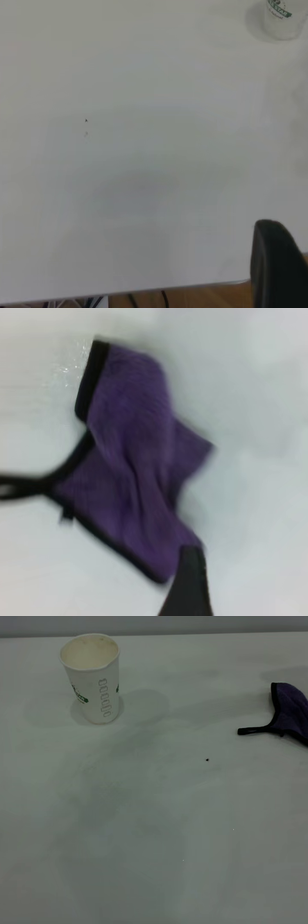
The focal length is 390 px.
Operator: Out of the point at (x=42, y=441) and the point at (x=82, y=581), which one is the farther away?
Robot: point at (x=82, y=581)
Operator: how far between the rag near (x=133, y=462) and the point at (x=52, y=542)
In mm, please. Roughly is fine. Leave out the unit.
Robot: 90
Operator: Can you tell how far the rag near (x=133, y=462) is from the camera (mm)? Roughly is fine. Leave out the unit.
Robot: 242
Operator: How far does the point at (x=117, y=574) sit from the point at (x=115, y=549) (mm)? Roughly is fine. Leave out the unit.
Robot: 38
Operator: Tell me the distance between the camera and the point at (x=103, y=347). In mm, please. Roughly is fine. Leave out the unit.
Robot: 221
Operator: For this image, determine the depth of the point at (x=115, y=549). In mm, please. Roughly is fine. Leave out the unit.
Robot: 269
